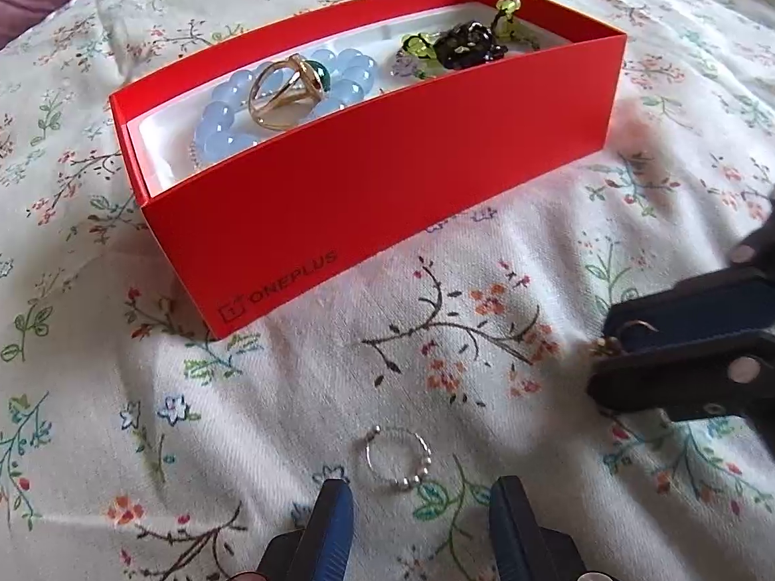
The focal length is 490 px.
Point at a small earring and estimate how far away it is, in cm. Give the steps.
Location: (375, 431)
Edge pixels: (388, 484), (405, 428)
Size in pixels = sqrt((405 - 388)**2 + (484 - 428)**2) = 59 px
Actual size ~ 1.6 cm
Depth = focal length * actual size / size in pixels = 490 * 1.6 / 59 = 13.3 cm
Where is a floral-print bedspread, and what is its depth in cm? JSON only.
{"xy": [84, 449], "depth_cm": 12.1}
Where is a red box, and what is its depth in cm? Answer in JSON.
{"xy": [264, 224], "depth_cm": 12.6}
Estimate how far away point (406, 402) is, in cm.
13.4
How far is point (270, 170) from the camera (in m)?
0.115
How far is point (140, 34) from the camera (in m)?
0.244
